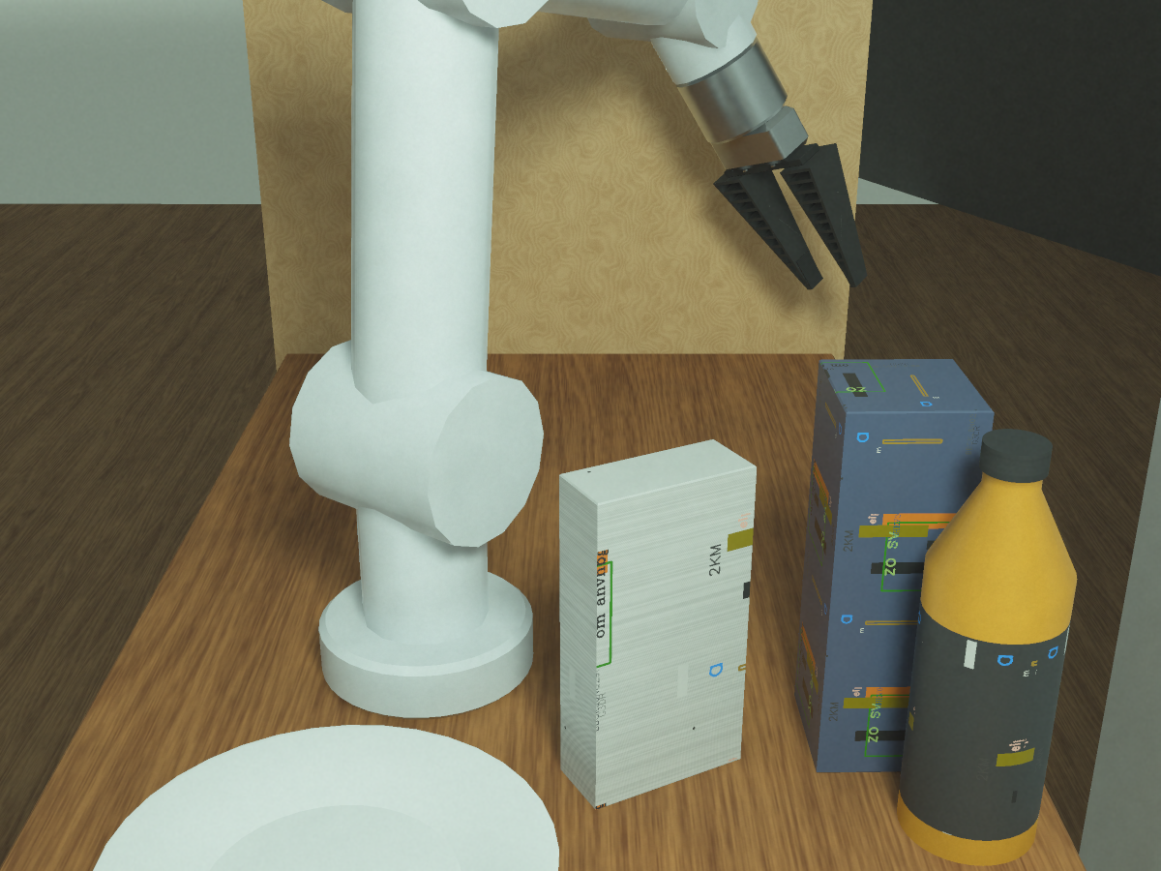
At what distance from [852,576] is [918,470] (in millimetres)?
63

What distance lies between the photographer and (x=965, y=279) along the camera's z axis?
426.8 cm

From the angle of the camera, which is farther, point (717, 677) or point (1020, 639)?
point (717, 677)

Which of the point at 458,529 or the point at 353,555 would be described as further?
the point at 353,555

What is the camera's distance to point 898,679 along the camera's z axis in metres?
0.71

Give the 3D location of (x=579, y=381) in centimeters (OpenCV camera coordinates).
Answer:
(-0.1, -4.9, 125.7)

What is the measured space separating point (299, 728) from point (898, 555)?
1.115ft

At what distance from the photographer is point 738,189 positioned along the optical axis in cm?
114.1

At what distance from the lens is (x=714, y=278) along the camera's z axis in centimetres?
129.5

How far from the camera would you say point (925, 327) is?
3.85m

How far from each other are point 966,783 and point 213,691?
42.1cm

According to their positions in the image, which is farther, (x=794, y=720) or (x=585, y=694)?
(x=794, y=720)

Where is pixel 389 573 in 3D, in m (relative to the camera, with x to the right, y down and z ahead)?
(-0.106, 0.076, 0.770)

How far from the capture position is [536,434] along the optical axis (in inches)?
30.50

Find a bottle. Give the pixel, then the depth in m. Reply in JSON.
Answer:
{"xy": [988, 663], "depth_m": 0.624}

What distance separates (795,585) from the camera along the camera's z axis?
0.92 metres

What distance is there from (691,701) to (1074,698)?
5.508ft

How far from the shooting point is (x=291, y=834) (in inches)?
26.85
